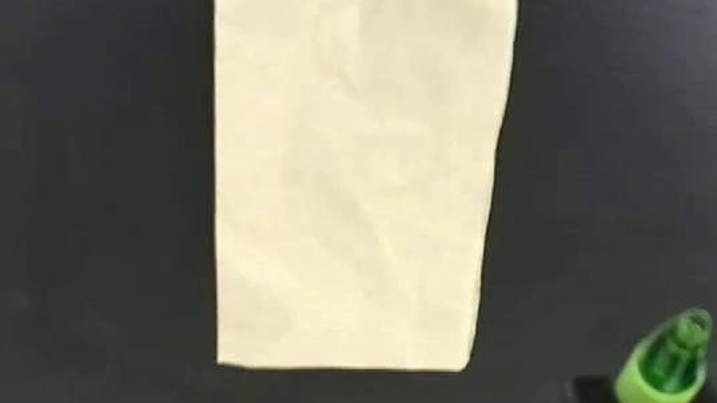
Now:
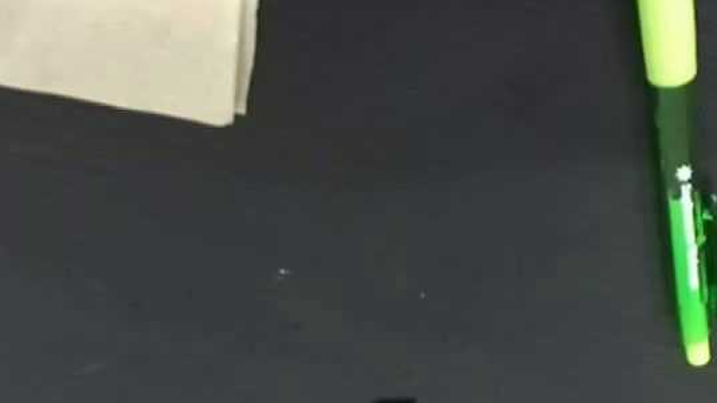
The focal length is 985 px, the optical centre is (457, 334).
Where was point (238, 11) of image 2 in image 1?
[469, 314]
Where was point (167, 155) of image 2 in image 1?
[427, 390]
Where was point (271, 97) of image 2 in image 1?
[483, 351]
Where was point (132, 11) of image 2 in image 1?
[417, 322]
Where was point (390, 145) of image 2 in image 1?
[541, 366]
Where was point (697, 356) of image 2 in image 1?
out of view
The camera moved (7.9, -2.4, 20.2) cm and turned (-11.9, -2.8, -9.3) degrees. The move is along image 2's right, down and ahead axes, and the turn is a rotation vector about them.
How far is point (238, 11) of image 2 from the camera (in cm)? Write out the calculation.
In image 1: (469, 314)
Lens distortion: small
Corrected for the turn = (469, 314) rotated by (11.9, 2.8, 9.3) degrees = (538, 112)
Disparity in x = 538 - 238 = 300 px
Pixels from centre = 538 - 457 = 81 px
Depth = (focal length · move right - pixels from centre · move ahead) / disparity = (985 · 7.9 - 81 · 20.2) / 300 = (7781.5 - 1636.2) / 300 = 6145.3 / 300 = 20.5 cm
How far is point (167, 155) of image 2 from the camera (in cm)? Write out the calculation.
In image 1: (427, 390)
Lens distortion: small
Corrected for the turn = (427, 390) rotated by (11.9, 2.8, 9.3) degrees = (483, 183)
Disparity in x = 483 - 167 = 316 px
Pixels from centre = 483 - 457 = 26 px
Depth = (focal length · move right - pixels from centre · move ahead) / disparity = (985 · 7.9 - 26 · 20.2) / 316 = (7781.5 - 525.2) / 316 = 7256.3 / 316 = 23.0 cm
